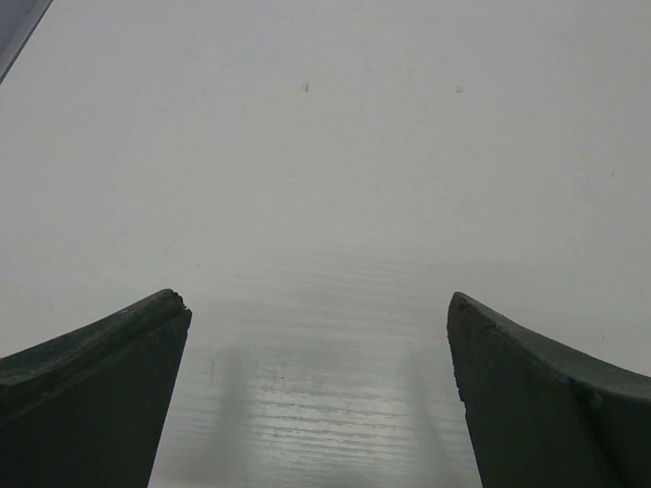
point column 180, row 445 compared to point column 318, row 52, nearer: point column 180, row 445
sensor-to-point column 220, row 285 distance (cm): 21
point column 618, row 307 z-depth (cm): 20
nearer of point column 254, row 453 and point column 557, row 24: point column 254, row 453
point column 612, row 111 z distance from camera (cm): 26
